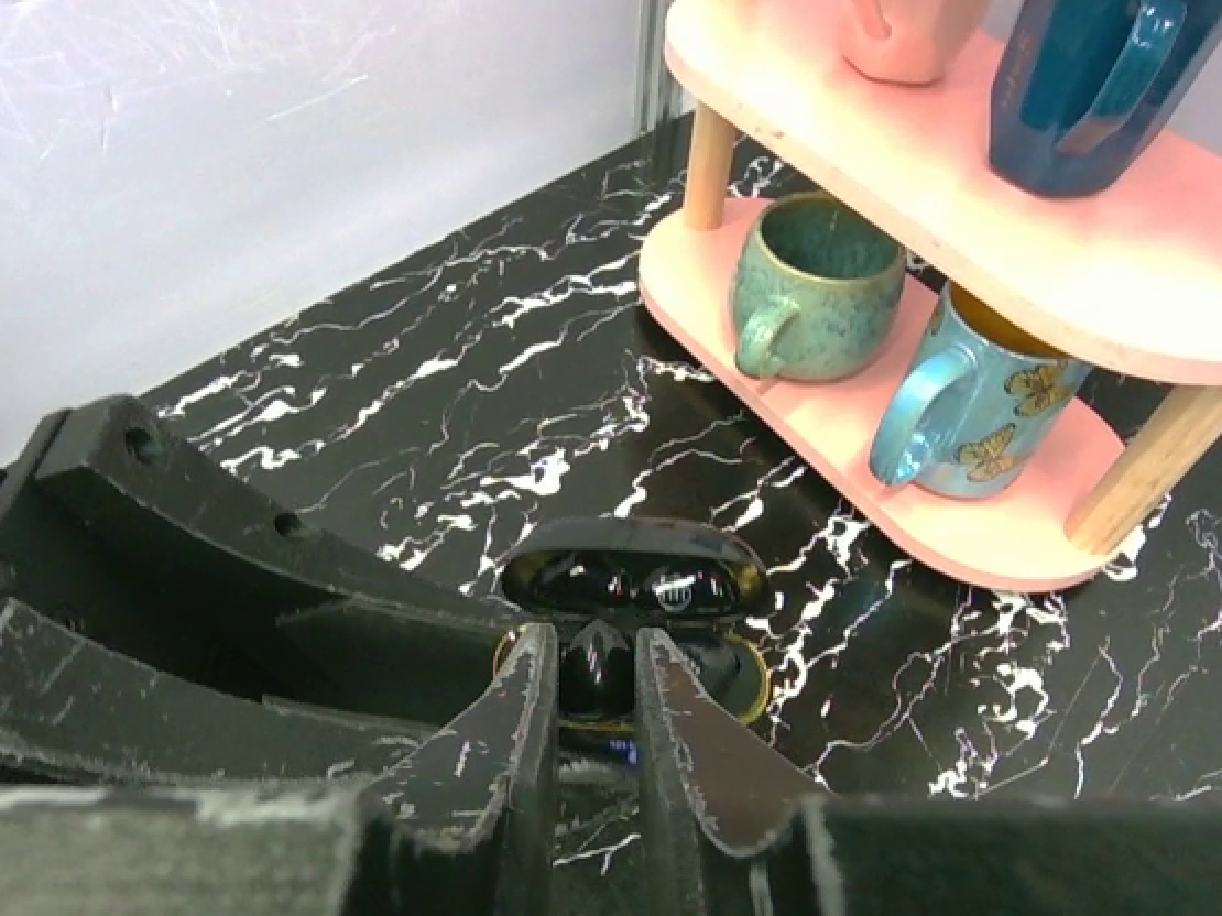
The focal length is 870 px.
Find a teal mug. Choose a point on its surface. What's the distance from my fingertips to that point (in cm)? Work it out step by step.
Where the fingertips would meet: pixel (597, 650), depth ≈ 14.9 cm
Teal mug: pixel (815, 291), depth ≈ 49.2 cm
Forward = object depth - fingertip depth = 49.2 - 14.9 = 34.3 cm
Right of the fingertips ≈ 12.1 cm
Down from the fingertips ≈ -16.0 cm
Distance = √(forward² + right² + down²) = √(34.3² + 12.1² + (-16.0)²) = 39.7 cm
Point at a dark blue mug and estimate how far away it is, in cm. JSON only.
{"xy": [1095, 75], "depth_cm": 34.5}
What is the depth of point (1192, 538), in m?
0.537
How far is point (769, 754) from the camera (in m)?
0.090
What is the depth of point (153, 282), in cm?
58.0
